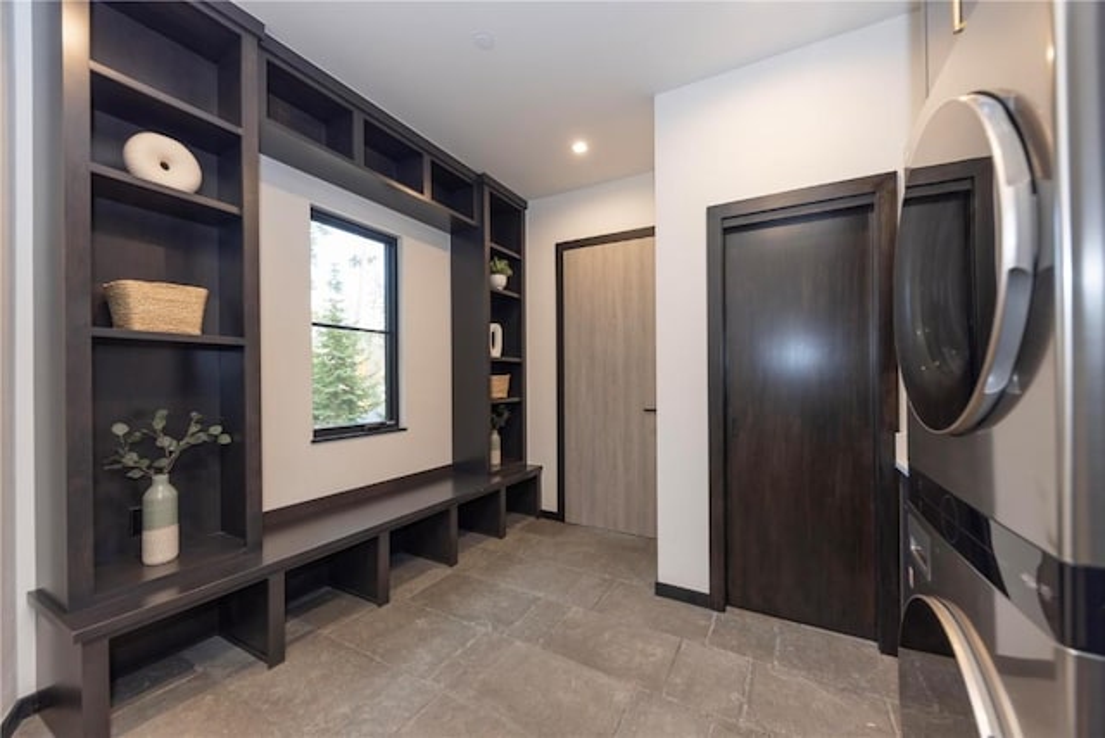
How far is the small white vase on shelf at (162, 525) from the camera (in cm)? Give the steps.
Edge pixels: (160, 473), (159, 565)
Actual size: about 33.8 cm
Size in the image = sqrt((160 - 159)^2 + (565 - 473)^2) = 92 px
Focal length: about 450 px
Depth = focal length * actual size / size in the image = 450 * 33.8 / 92 = 165.3 cm
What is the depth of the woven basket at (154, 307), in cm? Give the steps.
Edge pixels: (102, 293), (207, 301)
Actual size: about 37.2 cm
Size in the image = sqrt((207 - 102)^2 + (301 - 293)^2) = 105 px
Depth = focal length * actual size / size in the image = 450 * 37.2 / 105 = 159.4 cm
